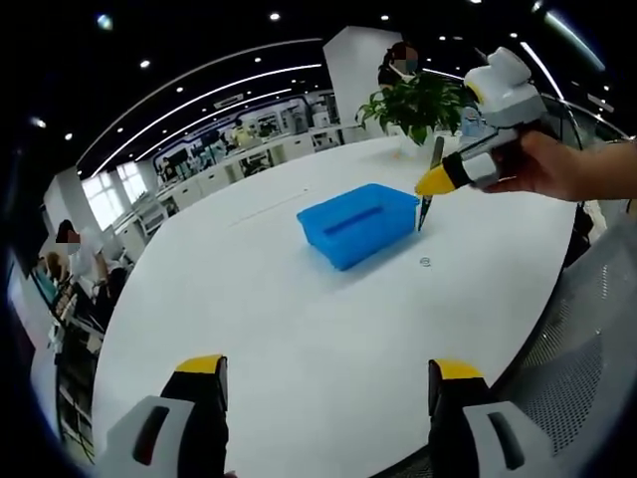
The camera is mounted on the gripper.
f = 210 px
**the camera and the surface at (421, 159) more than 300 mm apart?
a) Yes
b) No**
a)

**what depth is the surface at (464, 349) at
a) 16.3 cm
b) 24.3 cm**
a)

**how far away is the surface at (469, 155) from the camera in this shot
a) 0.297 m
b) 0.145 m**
b)

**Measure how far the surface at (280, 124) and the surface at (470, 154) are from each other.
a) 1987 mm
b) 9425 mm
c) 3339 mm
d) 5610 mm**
d)

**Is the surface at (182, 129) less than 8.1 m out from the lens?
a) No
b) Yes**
b)

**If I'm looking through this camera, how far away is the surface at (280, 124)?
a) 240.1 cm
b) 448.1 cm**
b)

